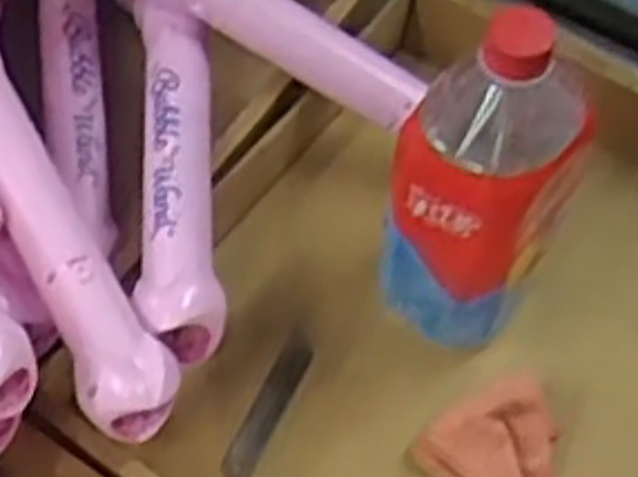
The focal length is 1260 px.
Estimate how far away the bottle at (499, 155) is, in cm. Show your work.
Edge pixels: (551, 20), (405, 320)
Real size ≈ 16.9 cm
Apparent size = √((551 - 405)² + (320 - 20)²) = 334 px
Depth = focal length · real size / apparent size = 1260 · 16.9 / 334 = 63.8 cm
